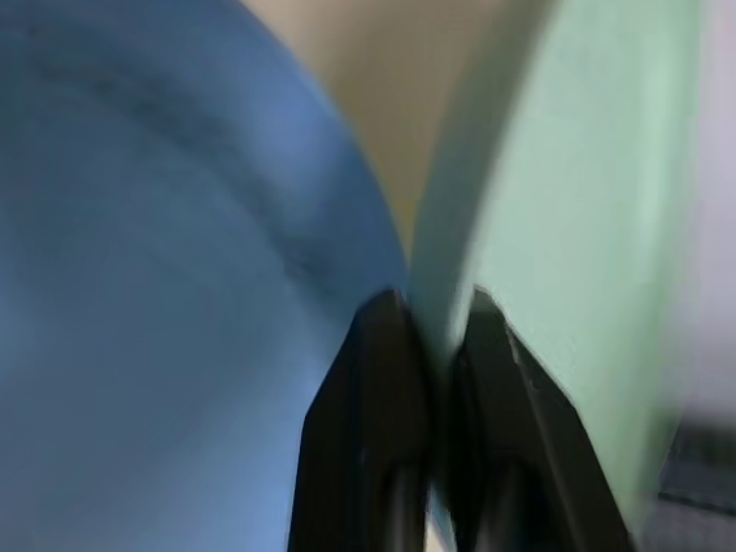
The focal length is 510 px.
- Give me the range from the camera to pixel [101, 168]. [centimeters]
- 10.0 centimeters
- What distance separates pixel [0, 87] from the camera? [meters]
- 0.086 meters
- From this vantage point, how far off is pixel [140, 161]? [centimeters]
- 10.5 centimeters
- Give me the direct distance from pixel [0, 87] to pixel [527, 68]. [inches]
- 3.4 inches
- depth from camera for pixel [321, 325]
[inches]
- 5.7 inches
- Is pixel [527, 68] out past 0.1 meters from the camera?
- Nope
